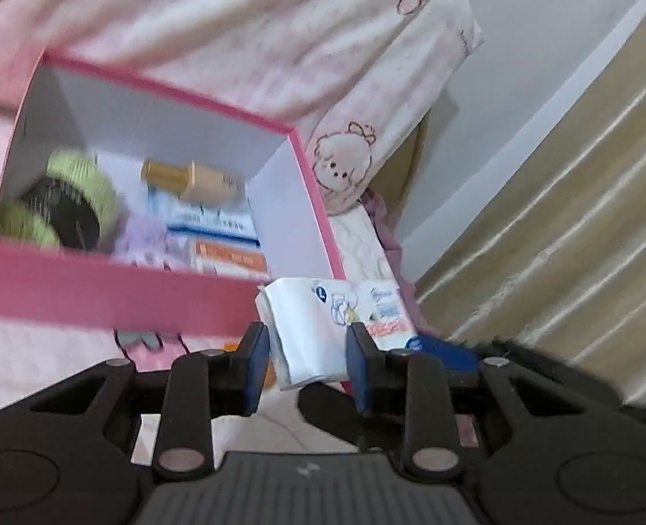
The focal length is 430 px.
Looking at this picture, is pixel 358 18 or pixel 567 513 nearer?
pixel 567 513

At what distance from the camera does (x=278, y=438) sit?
1.208ft

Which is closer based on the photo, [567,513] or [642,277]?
[567,513]

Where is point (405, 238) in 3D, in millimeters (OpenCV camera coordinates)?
(225, -62, 1155)

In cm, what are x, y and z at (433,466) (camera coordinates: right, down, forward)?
(1.7, 3.2, 6.0)

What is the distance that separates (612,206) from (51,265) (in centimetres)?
84.4

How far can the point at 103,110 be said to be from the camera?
0.363 m

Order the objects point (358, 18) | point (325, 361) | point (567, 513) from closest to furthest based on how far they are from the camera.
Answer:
1. point (567, 513)
2. point (325, 361)
3. point (358, 18)

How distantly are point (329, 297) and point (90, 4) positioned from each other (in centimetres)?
34.3

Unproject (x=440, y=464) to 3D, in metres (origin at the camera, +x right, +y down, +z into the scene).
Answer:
(0.018, 0.031, 0.060)

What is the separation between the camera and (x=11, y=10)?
0.249m

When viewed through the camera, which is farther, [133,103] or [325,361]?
[133,103]

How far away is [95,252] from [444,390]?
34.0 cm

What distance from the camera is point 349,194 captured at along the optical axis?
585mm

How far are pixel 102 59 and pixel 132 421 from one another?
37.5 centimetres

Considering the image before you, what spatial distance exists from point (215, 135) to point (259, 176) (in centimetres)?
8.6

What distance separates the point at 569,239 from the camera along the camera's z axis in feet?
2.403

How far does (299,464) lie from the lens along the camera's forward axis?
60mm

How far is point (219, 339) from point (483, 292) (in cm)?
61.0

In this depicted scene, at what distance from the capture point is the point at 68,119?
355 mm

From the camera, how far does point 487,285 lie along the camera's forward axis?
82.2cm

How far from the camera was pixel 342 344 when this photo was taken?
160mm

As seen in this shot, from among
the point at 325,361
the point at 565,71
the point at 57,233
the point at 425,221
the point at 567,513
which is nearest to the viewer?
the point at 567,513
